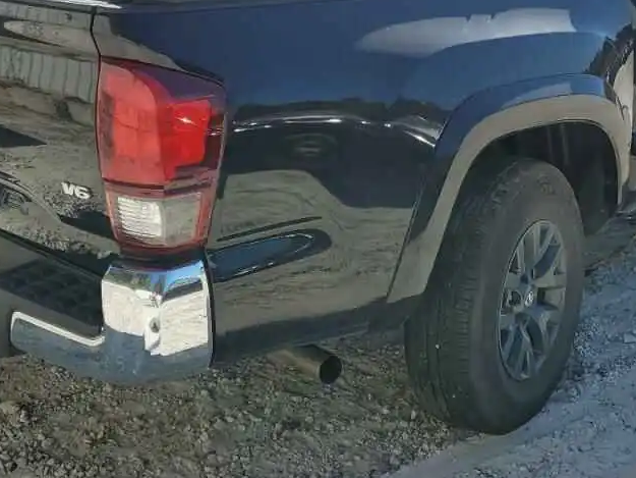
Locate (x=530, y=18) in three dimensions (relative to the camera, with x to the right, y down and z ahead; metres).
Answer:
(0.62, -0.65, 2.99)

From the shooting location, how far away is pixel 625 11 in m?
3.37

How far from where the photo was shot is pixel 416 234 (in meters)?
2.73

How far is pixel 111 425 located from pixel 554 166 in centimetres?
162

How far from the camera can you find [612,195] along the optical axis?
356cm

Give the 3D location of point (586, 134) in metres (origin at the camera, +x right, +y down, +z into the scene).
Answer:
(0.89, -0.35, 3.38)

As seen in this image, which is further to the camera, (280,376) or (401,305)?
(280,376)

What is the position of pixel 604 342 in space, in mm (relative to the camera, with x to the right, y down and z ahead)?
(1082, 391, 3906)

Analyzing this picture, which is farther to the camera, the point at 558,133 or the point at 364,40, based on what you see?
the point at 558,133

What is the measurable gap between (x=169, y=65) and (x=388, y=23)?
0.67 m

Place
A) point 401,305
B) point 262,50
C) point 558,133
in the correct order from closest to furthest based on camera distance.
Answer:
point 262,50 < point 401,305 < point 558,133

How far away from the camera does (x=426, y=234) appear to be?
2.76m

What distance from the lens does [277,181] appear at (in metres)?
2.40

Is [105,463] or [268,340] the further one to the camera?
[105,463]

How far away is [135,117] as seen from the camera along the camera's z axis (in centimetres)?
217

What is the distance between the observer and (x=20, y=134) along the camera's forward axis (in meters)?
2.48

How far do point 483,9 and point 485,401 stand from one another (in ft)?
3.78

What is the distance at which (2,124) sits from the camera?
8.25 ft

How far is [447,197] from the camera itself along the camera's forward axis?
277 cm

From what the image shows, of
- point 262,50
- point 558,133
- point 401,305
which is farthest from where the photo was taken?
point 558,133

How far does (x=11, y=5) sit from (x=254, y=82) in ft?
1.85

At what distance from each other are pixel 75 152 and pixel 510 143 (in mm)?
1425

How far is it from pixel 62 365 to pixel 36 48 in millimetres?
721
